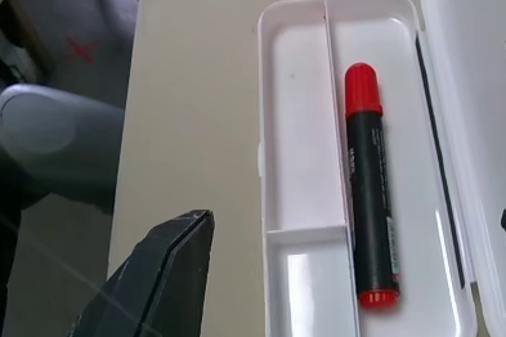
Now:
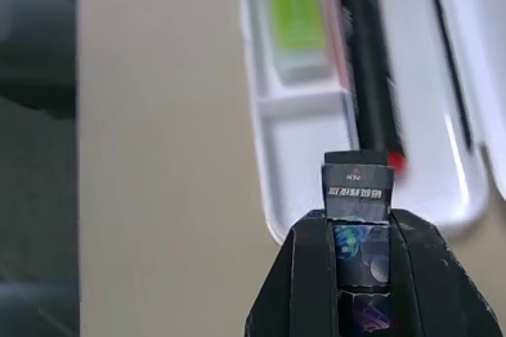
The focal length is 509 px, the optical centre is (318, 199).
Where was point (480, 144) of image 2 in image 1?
[472, 283]
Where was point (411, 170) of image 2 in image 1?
[406, 303]
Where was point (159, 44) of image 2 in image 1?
[187, 174]
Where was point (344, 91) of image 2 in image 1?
[346, 226]
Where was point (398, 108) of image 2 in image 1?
[397, 243]
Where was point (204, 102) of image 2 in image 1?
[221, 228]
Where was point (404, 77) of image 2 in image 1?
[405, 213]
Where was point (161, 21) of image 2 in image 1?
[191, 153]
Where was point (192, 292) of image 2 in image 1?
out of view
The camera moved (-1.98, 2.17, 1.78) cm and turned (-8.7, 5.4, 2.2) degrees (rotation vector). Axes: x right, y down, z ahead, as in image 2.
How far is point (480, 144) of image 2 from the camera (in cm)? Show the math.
In image 1: (472, 283)
Lens distortion: small
Corrected for the turn = (472, 283) rotated by (8.7, -5.4, -2.2) degrees = (421, 199)
Parallax in x = 421 - 480 = -59 px
Pixels from centre = 421 - 318 = 103 px
Depth = (focal length * move right - pixels from centre * move ahead) / parallax = (509 * (-1.98) - 103 * 1.78) / (-59) = (-1007.82 - 183.34) / (-59) = -1191.16 / (-59) = 20.2 cm
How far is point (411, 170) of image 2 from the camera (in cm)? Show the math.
In image 1: (406, 303)
Lens distortion: small
Corrected for the turn = (406, 303) rotated by (8.7, -5.4, -2.2) degrees = (358, 221)
Parallax in x = 358 - 411 = -53 px
Pixels from centre = 358 - 318 = 40 px
Depth = (focal length * move right - pixels from centre * move ahead) / parallax = (509 * (-1.98) - 40 * 1.78) / (-53) = (-1007.82 - 71.2) / (-53) = -1079.02 / (-53) = 20.4 cm
